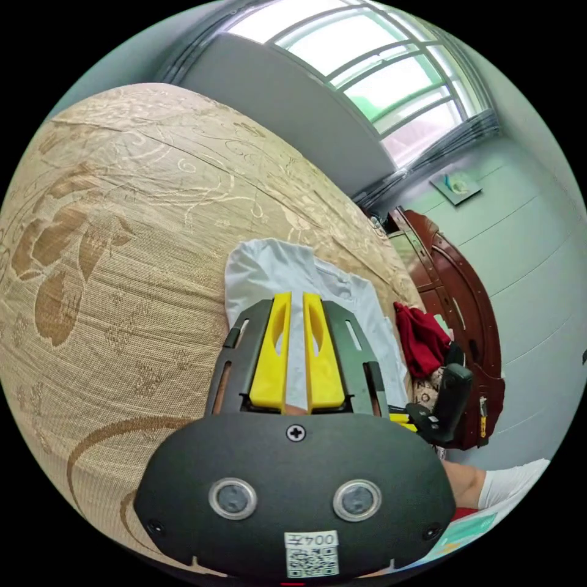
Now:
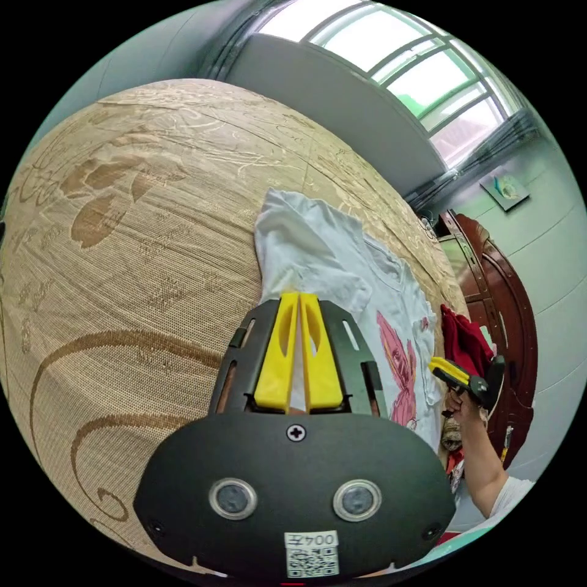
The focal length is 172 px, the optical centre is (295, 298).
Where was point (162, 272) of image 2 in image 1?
[137, 361]
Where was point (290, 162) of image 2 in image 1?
[239, 191]
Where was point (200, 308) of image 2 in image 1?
[179, 387]
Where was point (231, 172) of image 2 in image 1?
[177, 220]
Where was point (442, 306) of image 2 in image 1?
[394, 303]
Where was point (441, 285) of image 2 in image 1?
[393, 281]
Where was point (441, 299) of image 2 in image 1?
[394, 297]
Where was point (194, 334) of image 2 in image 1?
[181, 409]
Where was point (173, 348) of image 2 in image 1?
[170, 424]
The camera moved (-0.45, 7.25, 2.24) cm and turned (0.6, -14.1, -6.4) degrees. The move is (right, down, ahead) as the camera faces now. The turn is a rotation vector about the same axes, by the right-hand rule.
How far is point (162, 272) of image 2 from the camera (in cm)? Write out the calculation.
Same point in image 1: (137, 361)
Lens distortion: too large to triangulate
Estimated depth ≈ 13.3 cm
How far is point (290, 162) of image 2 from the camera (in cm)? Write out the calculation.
Same point in image 1: (239, 191)
Lens distortion: too large to triangulate
Estimated depth ≈ 32.5 cm
